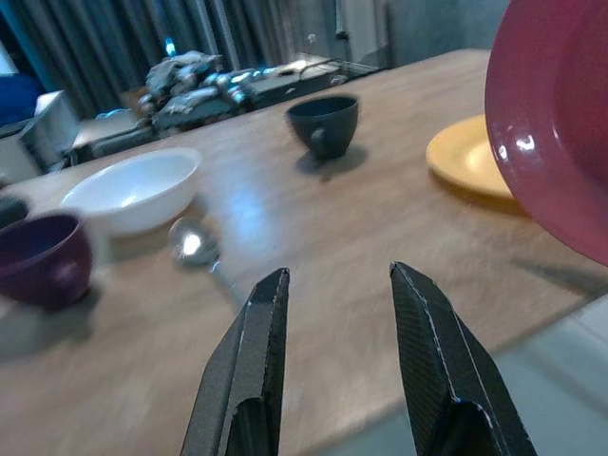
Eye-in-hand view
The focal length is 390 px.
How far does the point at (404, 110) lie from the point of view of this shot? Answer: Approx. 57.3 centimetres
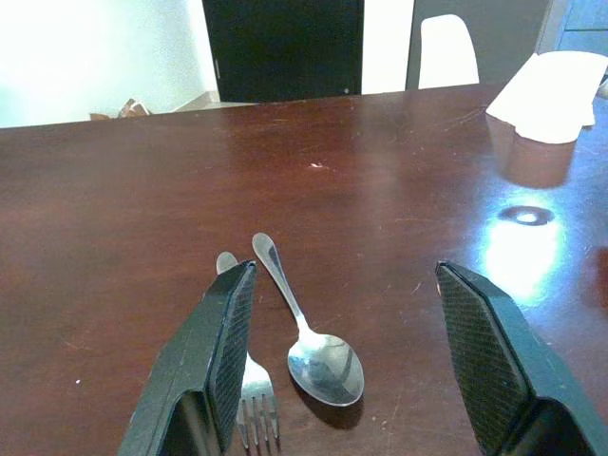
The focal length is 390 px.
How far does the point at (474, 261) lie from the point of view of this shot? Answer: Approx. 30.9 centimetres
